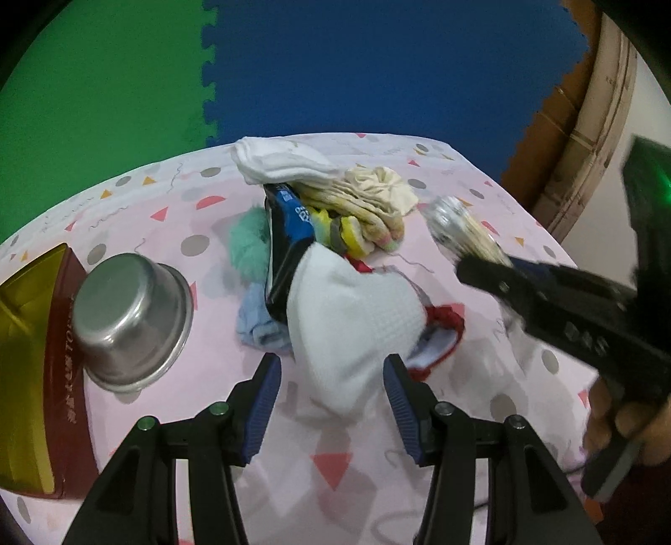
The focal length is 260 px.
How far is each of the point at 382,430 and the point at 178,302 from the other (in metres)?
0.181

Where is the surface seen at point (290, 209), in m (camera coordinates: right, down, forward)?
(-0.029, -0.057, 0.179)

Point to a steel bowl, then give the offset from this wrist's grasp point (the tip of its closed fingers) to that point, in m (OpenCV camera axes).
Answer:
(130, 319), offset (-0.138, -0.014, 0.007)

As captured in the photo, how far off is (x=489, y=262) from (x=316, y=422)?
0.146 metres

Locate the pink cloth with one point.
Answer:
(235, 377)

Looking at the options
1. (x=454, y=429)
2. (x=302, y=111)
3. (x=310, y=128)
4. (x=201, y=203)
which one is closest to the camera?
(x=454, y=429)

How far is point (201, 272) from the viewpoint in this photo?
0.705 feet

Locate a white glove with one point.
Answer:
(352, 310)

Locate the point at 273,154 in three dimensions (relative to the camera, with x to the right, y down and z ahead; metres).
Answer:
(-0.047, -0.112, 0.189)

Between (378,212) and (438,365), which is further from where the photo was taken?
(378,212)

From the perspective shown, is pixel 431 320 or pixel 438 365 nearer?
pixel 431 320

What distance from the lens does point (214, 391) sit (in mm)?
155

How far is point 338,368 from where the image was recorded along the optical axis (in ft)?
0.382

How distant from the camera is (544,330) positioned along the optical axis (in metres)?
0.077

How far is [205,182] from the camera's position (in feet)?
1.001

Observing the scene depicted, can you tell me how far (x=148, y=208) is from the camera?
0.859ft

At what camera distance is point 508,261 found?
13.9 centimetres

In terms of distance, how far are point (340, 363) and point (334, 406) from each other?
0.89 inches

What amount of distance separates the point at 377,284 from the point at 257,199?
0.707 feet

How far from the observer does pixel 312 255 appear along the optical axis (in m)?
0.128
